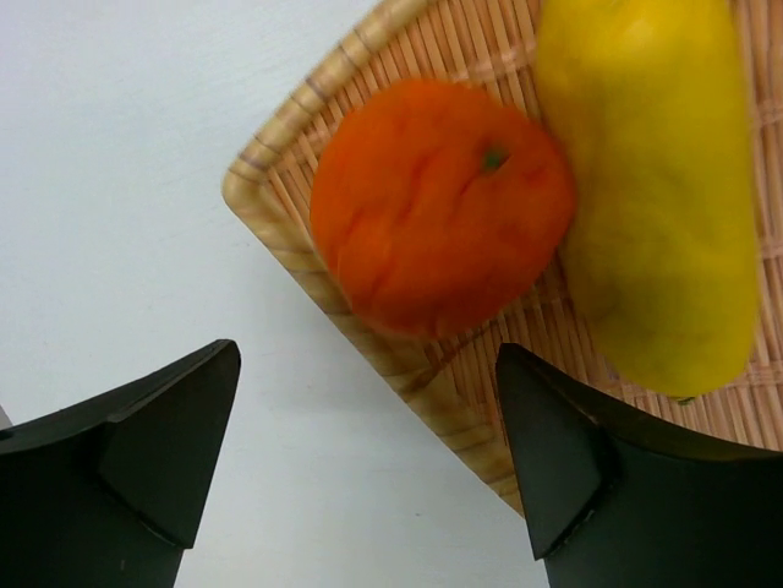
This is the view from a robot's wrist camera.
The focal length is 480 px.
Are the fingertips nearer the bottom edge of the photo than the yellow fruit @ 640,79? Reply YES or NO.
YES
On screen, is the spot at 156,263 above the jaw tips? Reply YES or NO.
YES
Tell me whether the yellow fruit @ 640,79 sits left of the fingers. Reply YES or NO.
NO
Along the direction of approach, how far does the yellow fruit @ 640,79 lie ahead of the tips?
about 1.4 cm
